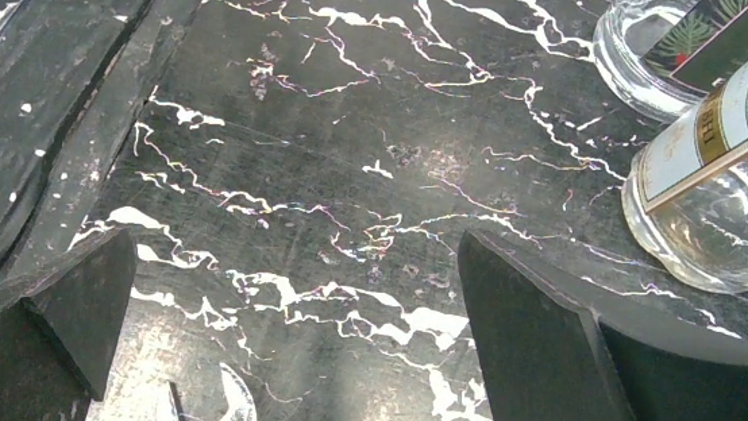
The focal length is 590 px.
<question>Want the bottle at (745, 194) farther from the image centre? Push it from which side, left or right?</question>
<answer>left</answer>
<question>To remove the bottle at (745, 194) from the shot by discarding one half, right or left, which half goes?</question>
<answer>right</answer>
